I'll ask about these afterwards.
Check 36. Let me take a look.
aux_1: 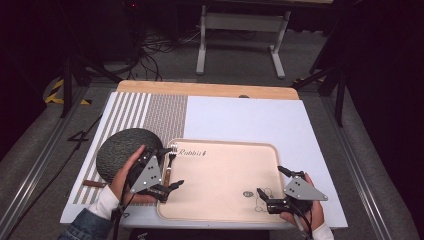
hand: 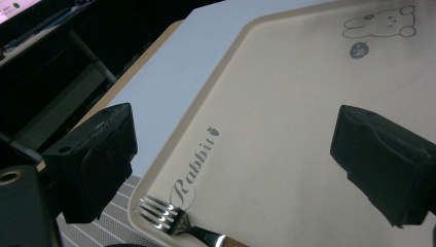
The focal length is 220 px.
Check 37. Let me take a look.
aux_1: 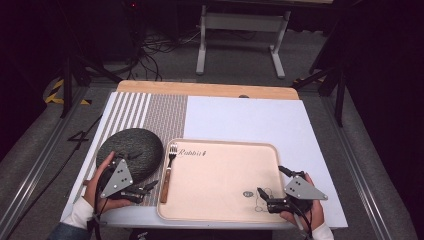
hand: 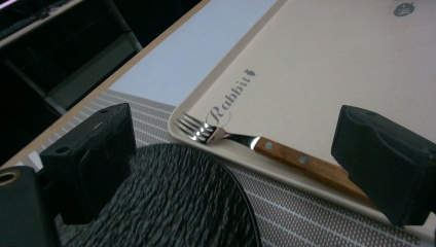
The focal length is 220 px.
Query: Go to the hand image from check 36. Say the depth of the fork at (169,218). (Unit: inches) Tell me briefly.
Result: It's 8.1 in away.
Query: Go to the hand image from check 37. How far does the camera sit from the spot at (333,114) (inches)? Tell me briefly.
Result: About 7.6 in from the camera.
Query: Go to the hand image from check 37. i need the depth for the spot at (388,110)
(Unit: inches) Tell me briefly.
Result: Around 7.0 in.
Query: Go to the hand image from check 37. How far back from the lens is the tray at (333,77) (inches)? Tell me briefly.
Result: It's 8.9 in away.
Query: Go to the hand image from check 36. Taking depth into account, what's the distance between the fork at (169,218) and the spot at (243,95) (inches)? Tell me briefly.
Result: About 6.6 in apart.
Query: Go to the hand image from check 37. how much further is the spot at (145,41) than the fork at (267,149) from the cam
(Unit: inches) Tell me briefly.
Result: Around 65.6 in, I think.
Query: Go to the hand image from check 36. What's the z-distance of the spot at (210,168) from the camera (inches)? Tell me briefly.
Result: 9.0 in or so.
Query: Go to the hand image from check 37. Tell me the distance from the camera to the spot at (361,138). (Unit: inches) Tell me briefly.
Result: 3.1 in from the camera.
